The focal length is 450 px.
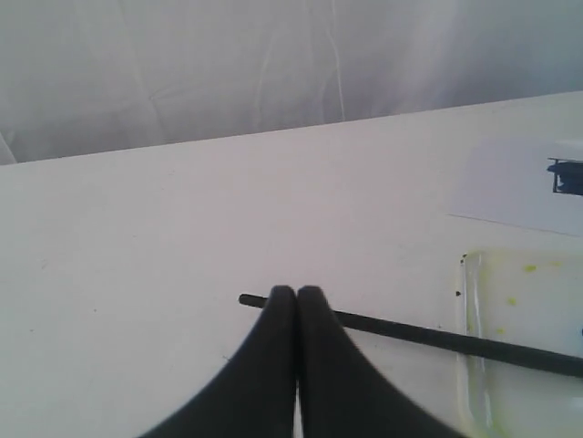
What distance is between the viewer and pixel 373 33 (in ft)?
2.372

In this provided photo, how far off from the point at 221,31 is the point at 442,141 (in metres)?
0.378

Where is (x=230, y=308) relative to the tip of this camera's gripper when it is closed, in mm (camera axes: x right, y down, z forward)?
(-53, 61, 261)

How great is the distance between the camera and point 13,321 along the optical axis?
0.404m

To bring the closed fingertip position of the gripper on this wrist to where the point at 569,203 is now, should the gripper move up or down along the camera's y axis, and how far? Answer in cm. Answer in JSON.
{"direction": "up", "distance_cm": 2.7}

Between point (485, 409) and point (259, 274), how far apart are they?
21.2 centimetres

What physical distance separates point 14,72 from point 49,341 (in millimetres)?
526

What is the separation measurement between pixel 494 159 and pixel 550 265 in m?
0.202

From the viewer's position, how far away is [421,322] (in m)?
0.343

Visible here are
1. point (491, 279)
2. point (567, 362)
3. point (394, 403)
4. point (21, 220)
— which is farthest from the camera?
point (21, 220)

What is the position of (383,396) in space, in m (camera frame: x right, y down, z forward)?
(0.014, 0.030, 0.070)

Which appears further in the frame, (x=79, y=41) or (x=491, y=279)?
(x=79, y=41)

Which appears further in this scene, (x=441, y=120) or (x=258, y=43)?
(x=258, y=43)

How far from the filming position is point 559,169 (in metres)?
0.517

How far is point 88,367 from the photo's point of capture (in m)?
0.348

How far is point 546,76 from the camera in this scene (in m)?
0.755

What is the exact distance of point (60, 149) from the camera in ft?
2.600

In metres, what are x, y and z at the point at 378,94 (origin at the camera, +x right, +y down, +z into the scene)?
(0.152, -0.179, 0.769)

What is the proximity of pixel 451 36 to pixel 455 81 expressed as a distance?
0.248ft

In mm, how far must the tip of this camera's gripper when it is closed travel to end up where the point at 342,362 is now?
41

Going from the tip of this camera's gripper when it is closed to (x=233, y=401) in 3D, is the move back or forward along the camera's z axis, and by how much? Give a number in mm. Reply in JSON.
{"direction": "back", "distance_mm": 51}

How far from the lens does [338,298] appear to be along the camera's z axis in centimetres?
37.5

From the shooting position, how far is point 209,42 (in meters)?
0.716

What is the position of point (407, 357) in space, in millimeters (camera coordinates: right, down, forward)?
(83, 111, 317)

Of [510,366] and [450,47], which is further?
[450,47]

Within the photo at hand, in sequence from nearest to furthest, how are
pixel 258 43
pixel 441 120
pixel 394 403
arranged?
1. pixel 394 403
2. pixel 441 120
3. pixel 258 43
